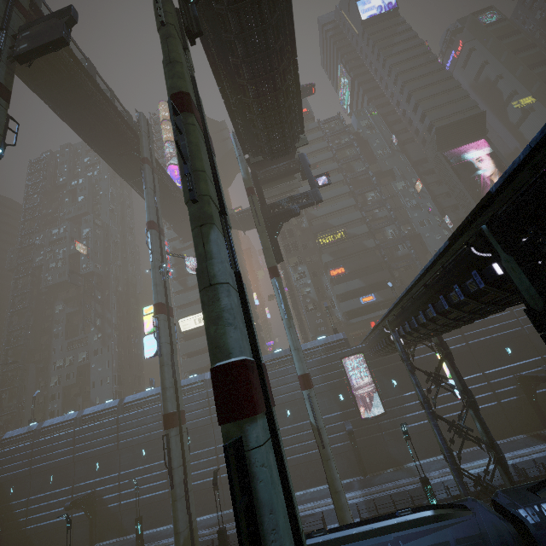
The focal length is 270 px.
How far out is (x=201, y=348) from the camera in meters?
47.2

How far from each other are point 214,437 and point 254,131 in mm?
32119

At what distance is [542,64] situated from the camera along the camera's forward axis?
2413 inches

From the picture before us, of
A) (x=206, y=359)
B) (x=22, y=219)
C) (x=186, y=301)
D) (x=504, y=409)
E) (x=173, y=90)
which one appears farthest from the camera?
(x=22, y=219)

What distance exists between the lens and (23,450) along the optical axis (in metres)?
34.8

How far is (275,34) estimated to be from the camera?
1608 cm

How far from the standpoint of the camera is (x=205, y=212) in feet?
23.8

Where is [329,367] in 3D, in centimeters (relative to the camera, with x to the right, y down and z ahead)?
(655, 1088, 3152)

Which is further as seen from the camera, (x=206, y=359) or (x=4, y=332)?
(x=4, y=332)

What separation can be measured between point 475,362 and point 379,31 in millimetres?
72906

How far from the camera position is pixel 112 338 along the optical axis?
5450cm

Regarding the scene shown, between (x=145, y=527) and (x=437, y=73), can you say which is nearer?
(x=145, y=527)

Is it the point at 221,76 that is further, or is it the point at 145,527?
the point at 145,527

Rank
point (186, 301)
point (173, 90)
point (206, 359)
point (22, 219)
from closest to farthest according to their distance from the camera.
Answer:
point (173, 90) < point (206, 359) < point (186, 301) < point (22, 219)

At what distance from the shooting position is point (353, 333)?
145 ft

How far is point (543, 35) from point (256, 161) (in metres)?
101

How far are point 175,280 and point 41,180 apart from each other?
169ft

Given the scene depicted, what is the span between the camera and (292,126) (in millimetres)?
22469

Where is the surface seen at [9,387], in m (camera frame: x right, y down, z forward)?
(-49.68, 21.66, 51.53)

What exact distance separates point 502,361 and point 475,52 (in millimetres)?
82329

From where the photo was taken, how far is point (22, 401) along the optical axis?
169 feet

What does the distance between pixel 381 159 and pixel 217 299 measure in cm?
5918

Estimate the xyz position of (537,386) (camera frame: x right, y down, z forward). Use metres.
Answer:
(24.68, 10.53, 25.44)
